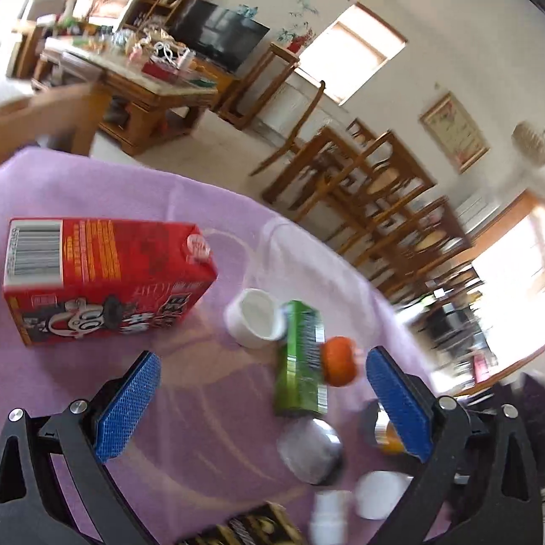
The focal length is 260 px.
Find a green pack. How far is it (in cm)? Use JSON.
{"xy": [301, 390], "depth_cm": 15.7}
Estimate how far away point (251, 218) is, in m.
0.25
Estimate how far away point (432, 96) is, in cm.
233.5
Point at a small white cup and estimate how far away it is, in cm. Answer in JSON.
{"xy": [254, 317], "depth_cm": 17.7}
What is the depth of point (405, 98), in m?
2.51
